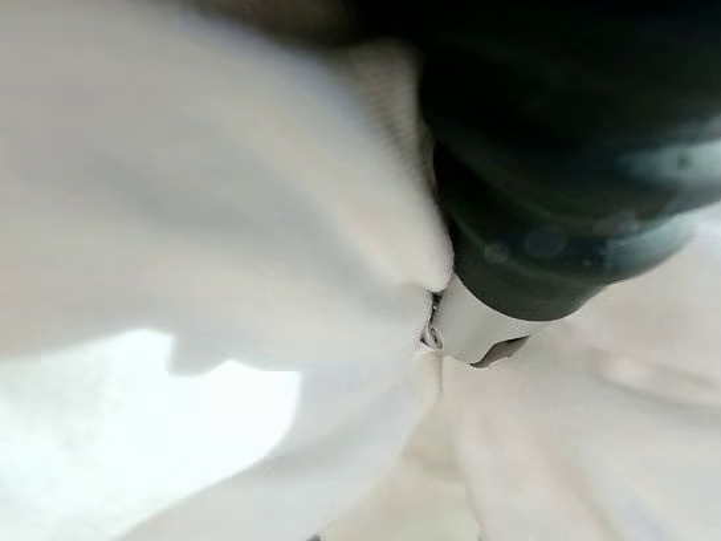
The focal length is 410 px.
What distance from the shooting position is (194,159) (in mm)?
73

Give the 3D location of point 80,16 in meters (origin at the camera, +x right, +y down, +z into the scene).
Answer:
(-0.043, -0.039, 0.064)

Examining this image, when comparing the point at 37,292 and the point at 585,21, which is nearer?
the point at 585,21

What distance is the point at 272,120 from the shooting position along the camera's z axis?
0.070 meters

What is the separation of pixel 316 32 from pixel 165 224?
4.2 centimetres

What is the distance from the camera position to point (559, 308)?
7.5 cm

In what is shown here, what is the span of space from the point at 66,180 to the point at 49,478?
5.7 cm

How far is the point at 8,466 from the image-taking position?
0.075m

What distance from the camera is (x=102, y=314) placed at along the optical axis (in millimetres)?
75

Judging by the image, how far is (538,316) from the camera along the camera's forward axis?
7.5 cm

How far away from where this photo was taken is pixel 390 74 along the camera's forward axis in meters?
0.071

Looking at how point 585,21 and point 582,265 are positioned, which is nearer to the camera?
point 585,21

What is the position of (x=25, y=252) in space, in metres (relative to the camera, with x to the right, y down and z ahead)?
(-0.059, -0.003, 0.071)

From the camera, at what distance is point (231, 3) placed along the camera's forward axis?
6.8cm

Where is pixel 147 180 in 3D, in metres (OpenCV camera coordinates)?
(-0.037, -0.016, 0.073)

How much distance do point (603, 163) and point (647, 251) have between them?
24mm

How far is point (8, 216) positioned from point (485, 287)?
0.083 m

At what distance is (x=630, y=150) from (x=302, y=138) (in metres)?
0.048

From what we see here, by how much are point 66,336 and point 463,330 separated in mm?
76

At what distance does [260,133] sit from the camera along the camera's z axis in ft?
0.232
